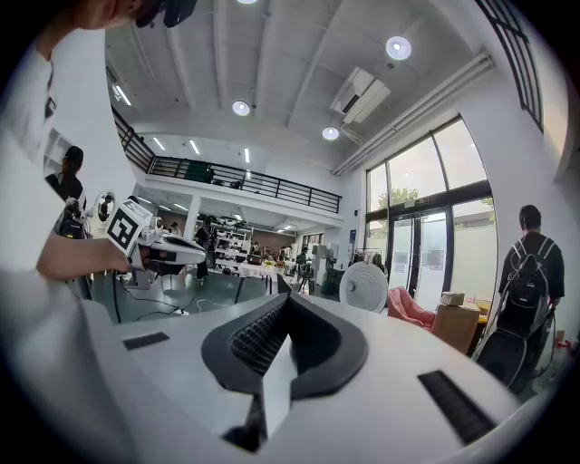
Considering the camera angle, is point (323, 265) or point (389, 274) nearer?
point (389, 274)

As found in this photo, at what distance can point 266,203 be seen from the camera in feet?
14.451

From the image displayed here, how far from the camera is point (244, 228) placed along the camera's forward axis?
440.1 centimetres

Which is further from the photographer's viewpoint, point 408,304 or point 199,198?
point 199,198

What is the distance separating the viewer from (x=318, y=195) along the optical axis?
5.166 m

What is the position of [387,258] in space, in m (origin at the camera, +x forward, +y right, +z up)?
(3.085, 2.519, -0.845)

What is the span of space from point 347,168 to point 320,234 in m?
3.344

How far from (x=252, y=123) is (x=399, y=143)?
510.7cm

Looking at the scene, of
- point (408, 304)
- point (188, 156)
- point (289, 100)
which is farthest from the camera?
point (188, 156)

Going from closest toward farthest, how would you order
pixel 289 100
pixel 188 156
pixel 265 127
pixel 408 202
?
pixel 408 202, pixel 289 100, pixel 265 127, pixel 188 156

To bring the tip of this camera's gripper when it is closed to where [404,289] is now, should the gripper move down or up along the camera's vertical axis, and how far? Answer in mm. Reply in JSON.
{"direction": "down", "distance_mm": 913}

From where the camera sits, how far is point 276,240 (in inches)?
273.71

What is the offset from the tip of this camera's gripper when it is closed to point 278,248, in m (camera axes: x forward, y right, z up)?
(6.762, -0.603, -1.085)

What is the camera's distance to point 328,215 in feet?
15.928

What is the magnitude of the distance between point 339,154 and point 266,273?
570.8cm

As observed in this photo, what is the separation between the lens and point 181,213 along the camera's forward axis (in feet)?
21.348

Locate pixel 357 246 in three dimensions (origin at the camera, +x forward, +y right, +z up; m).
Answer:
(3.985, 2.077, -0.612)

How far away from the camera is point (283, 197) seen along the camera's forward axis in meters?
4.835

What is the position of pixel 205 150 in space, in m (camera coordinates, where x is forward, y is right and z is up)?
(5.618, -4.218, 3.732)

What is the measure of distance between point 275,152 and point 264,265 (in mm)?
4290

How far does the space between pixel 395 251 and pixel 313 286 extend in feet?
8.190

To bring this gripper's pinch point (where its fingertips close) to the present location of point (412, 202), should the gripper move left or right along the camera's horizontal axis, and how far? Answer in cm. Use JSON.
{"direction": "right", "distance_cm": 293.4}

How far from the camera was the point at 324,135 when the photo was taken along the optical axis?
12.581ft

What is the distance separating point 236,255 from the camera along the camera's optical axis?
4888mm

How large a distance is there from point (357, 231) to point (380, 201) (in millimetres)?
1182

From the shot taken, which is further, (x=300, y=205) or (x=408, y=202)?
(x=300, y=205)

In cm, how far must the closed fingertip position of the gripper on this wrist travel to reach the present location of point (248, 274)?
253.7
